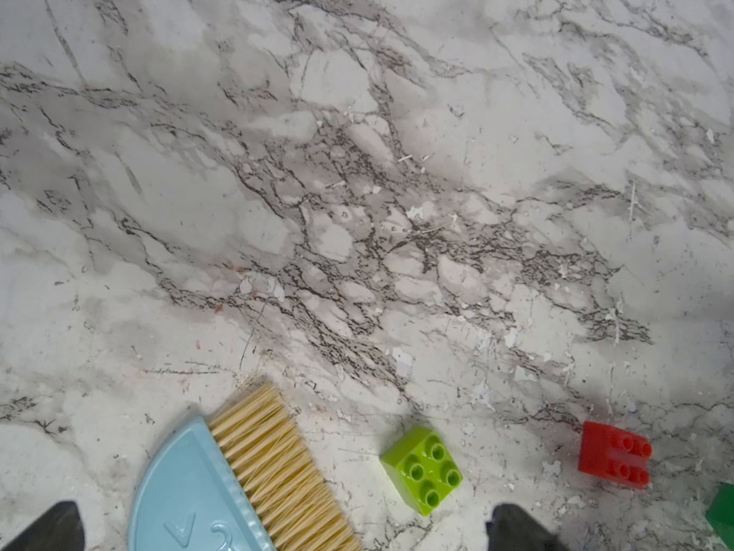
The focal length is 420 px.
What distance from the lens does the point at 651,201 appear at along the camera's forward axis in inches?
14.90

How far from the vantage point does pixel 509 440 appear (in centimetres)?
29.2

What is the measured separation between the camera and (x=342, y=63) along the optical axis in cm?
27.6

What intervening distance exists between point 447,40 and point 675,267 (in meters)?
0.24

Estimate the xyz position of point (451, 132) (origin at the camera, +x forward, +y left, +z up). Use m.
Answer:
(0.306, -0.054, 0.091)

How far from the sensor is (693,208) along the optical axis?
0.40 m

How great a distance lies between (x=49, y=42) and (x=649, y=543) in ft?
1.58

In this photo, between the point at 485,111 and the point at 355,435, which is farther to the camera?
the point at 485,111

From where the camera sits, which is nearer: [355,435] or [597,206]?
[355,435]

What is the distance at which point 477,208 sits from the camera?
0.31 metres

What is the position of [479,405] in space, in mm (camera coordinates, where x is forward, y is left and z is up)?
(286, -67, -78)

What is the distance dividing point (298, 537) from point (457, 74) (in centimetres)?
29.7

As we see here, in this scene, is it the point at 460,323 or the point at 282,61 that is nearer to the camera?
the point at 282,61

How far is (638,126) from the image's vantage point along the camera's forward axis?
0.39 meters

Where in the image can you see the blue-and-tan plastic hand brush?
[196, 542]

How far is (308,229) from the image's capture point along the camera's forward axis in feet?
0.82

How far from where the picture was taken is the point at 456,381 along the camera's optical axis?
28.1 centimetres

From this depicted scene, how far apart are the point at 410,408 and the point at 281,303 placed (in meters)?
0.10

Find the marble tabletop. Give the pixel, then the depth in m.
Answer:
(4, 227), 0.179 m
